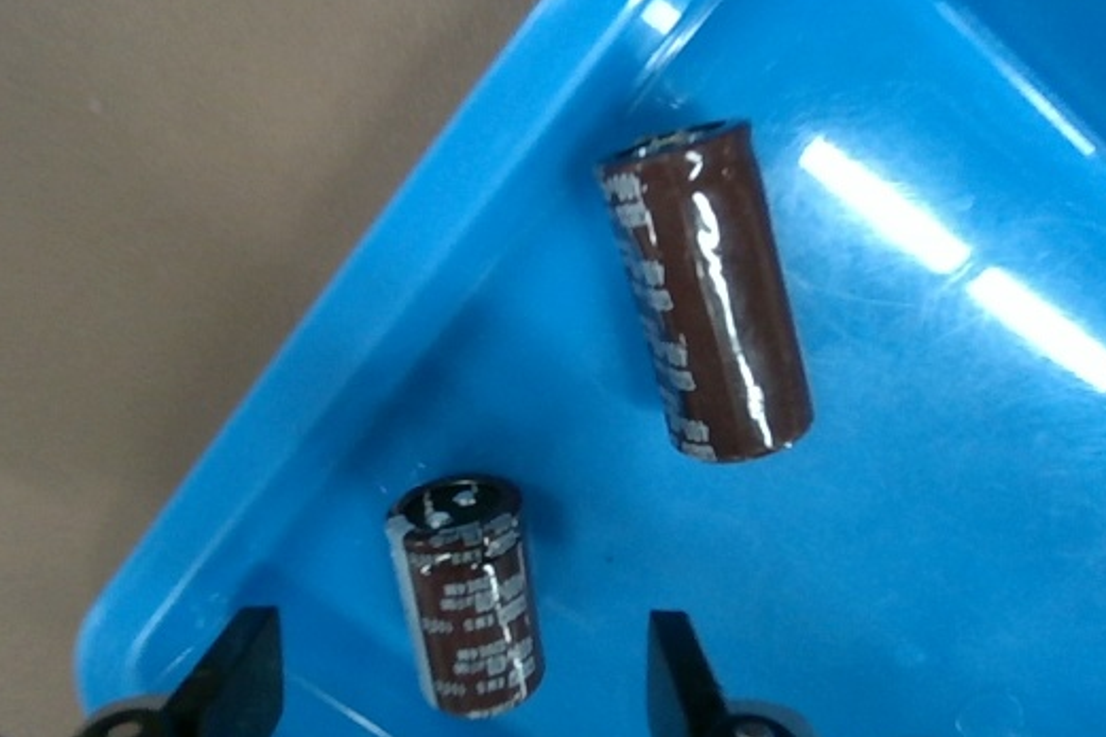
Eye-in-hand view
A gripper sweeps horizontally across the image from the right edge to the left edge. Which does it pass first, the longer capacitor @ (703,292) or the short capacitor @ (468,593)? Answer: the longer capacitor
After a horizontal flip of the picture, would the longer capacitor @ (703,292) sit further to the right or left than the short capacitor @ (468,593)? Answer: left
